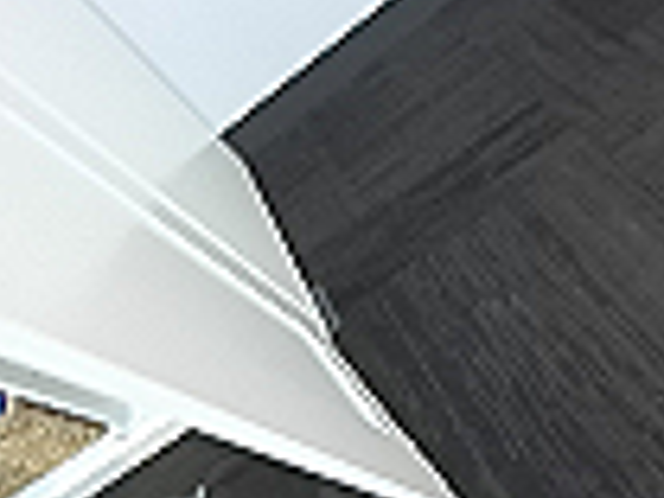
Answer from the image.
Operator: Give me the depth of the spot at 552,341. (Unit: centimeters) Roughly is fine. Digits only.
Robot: 83
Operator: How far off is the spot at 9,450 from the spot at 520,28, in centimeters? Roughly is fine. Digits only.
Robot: 113
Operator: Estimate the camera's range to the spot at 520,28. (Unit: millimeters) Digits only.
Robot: 1092
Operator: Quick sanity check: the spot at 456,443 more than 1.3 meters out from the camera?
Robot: No
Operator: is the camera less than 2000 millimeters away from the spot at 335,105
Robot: Yes
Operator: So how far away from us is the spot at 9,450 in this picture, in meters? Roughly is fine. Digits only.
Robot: 0.75
